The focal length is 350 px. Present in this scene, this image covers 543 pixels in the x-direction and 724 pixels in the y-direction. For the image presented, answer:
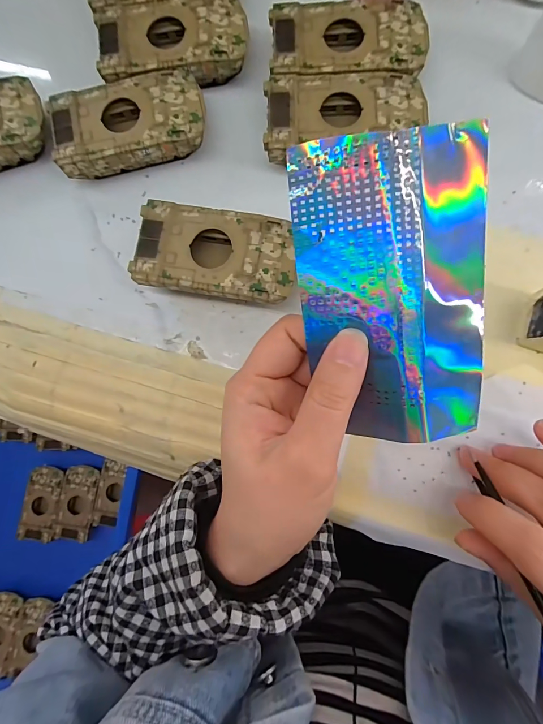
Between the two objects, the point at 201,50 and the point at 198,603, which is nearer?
the point at 198,603

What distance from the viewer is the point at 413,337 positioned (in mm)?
142

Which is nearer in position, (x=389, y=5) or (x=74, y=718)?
(x=74, y=718)

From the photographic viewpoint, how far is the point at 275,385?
0.16 m

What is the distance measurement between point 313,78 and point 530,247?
6.71 inches

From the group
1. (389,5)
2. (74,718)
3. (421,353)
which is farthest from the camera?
(389,5)

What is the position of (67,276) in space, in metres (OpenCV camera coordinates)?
(-0.137, -0.057, 0.235)

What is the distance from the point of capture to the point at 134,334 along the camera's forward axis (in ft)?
0.75

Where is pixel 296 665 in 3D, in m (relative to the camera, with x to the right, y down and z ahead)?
(0.014, 0.173, 0.200)

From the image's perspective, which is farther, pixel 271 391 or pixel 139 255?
pixel 139 255

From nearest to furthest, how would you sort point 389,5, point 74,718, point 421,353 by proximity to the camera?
point 421,353, point 74,718, point 389,5

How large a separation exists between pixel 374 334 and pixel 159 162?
0.19 metres

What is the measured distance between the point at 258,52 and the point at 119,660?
40.8 cm

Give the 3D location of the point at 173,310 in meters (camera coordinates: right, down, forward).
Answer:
(-0.063, -0.033, 0.228)

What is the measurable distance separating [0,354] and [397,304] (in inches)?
9.49

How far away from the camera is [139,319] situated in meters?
0.23

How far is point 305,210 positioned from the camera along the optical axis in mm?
138

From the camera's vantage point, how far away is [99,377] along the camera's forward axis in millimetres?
217

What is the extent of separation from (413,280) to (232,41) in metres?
0.21

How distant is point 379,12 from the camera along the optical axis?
0.22 m

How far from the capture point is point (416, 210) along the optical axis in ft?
0.42

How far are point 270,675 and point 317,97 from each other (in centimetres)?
34.1

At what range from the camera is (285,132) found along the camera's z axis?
21.1 cm
